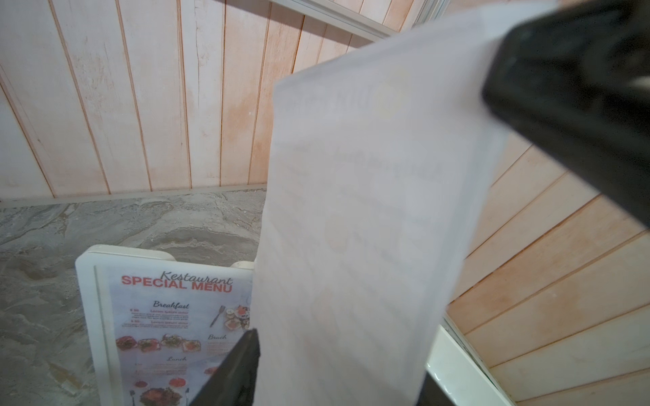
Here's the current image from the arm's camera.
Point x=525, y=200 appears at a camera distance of 41.5 centimeters.
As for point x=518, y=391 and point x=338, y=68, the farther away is point x=518, y=391.
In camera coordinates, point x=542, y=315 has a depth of 41.4 centimeters.
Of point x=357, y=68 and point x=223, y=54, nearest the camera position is point x=357, y=68.
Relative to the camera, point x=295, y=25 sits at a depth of 42.0 centimeters.
